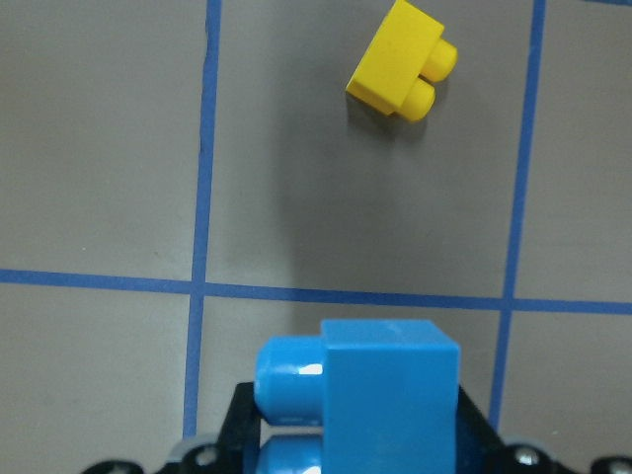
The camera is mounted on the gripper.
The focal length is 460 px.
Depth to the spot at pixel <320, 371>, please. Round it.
~13 cm

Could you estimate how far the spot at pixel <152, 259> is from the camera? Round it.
~33 cm

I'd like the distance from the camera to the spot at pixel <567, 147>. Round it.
~36 cm

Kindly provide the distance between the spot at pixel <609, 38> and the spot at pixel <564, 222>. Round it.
~15 cm

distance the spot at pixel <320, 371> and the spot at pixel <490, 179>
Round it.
~27 cm

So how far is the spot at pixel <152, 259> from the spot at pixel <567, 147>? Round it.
~33 cm

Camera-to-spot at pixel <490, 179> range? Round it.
~35 cm

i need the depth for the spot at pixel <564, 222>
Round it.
~36 cm

